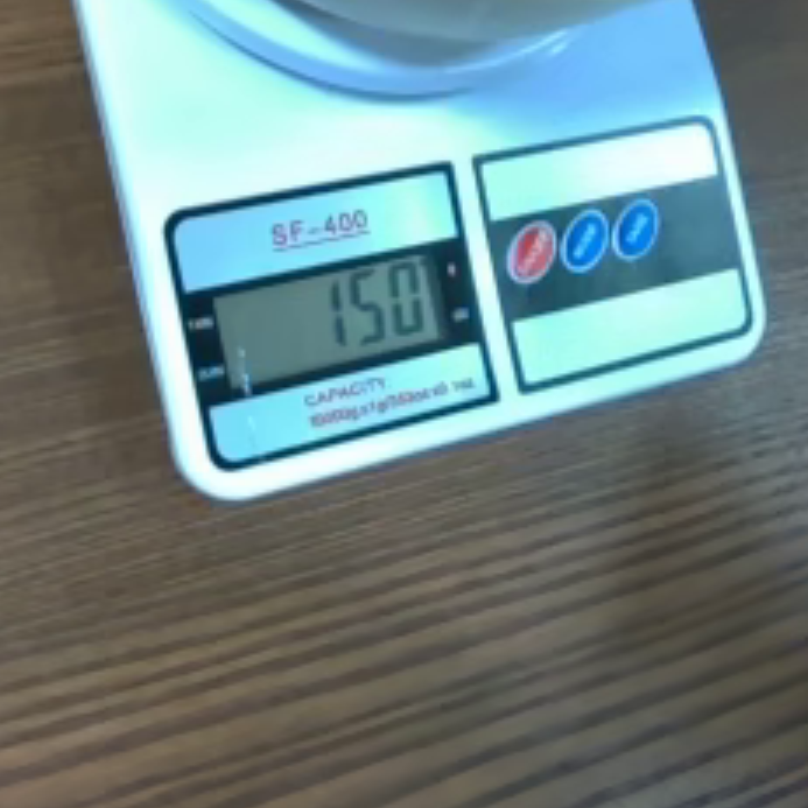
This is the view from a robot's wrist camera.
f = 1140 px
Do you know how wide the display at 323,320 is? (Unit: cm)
2.1 cm.
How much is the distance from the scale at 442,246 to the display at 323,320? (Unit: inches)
1.3 in.
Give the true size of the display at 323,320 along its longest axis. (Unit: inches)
2.0 in.
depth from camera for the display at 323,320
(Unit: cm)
24.8 cm.
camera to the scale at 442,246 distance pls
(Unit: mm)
257 mm.
